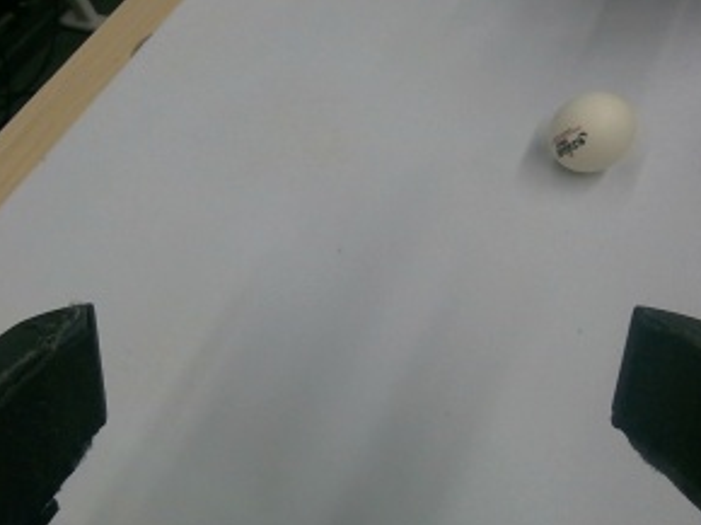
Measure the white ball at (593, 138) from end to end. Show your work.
Physical span ≈ 3.8 cm
Opposite edges: (593, 93), (593, 170)
Span in pixels = 170 - 93 = 77 px
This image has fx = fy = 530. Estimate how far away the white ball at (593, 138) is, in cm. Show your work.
Distance from the camera = focal length · physical span / span in pixels = 530 · 3.8 / 77 = 26.2 cm
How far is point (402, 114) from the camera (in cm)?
33.6
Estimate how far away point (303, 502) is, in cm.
23.2
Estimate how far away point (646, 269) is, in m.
0.250
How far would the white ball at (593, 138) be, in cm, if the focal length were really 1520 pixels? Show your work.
Distance from the camera = focal length · physical span / span in pixels = 1520 · 3.8 / 77 = 75.0 cm
